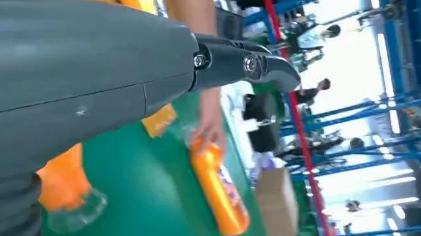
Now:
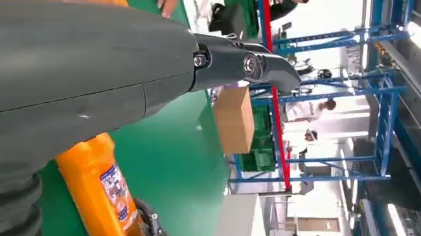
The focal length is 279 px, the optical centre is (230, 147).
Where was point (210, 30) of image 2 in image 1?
[244, 118]
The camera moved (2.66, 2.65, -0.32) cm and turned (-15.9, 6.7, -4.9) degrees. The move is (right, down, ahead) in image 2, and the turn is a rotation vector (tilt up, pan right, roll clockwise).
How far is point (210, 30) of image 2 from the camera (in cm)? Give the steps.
Same point in image 1: (244, 118)
Lens distortion: small
Without the rotation = (244, 118) rotated by (15.9, -6.7, 4.9) degrees = (217, 35)
Parallax in x = 217 − 210 = 7 px, too small to triangulate
Depth ≈ 98.8 cm
